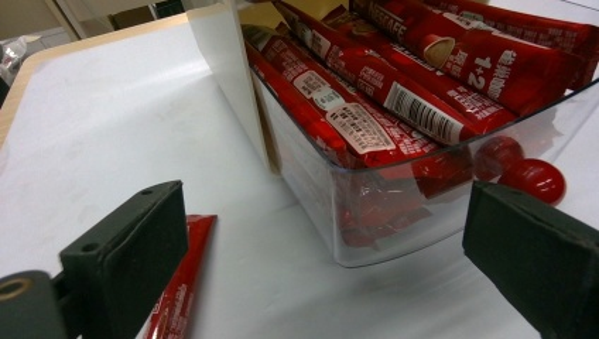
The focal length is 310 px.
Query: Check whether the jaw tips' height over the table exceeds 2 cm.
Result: Yes.
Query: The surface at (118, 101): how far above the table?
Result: 0.0 cm.
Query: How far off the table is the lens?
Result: 14.1 cm.
